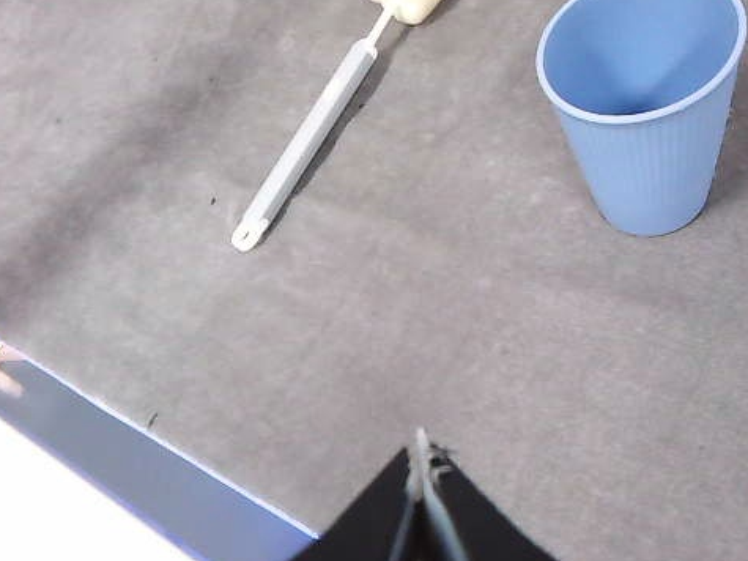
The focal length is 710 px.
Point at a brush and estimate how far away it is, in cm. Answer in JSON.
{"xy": [323, 111], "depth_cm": 47.7}
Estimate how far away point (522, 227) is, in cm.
39.9
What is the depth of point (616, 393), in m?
0.341
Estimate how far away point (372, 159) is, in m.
0.456
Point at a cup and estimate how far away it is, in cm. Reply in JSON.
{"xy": [644, 95], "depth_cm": 36.6}
